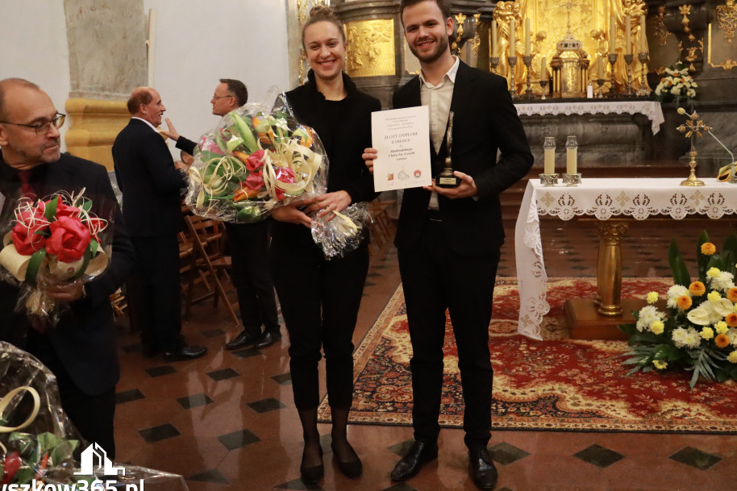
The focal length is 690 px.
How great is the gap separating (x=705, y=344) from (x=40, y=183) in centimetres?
371

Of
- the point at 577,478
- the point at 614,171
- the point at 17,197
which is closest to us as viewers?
the point at 17,197

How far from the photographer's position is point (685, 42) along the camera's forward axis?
1160 cm

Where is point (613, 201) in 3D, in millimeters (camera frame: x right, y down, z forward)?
(1730, -308, 4820)

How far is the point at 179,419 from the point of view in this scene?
3777 millimetres

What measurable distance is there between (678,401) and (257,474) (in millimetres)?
2278

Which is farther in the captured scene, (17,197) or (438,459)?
(438,459)

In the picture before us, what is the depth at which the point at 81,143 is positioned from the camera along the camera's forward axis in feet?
17.2

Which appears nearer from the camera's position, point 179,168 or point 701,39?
point 179,168

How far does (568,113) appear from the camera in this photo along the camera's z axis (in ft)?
37.1

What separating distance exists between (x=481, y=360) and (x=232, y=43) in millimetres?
6802

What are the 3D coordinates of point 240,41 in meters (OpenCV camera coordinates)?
(-1.65, -2.63, 8.85)

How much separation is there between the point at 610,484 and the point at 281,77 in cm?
888

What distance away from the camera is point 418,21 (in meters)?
2.56

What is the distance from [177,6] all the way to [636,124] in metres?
7.69

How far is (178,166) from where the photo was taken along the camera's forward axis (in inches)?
188

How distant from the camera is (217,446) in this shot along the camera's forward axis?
342 centimetres

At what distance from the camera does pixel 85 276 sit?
182 centimetres

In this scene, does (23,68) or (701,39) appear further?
(701,39)

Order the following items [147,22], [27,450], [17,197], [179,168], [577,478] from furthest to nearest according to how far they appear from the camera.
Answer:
[147,22] → [179,168] → [577,478] → [17,197] → [27,450]

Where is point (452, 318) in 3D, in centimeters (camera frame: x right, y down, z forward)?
(36, 31, 291)

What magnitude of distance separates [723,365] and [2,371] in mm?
3918

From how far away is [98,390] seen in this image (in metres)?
2.11
